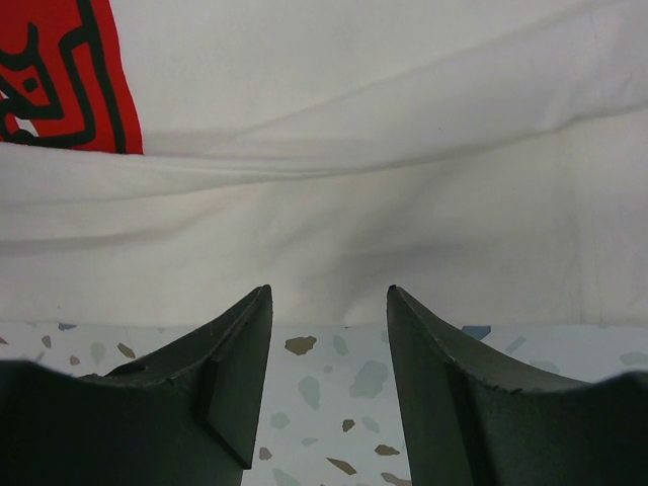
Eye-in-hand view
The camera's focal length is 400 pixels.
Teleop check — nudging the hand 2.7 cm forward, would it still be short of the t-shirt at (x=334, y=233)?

Yes.

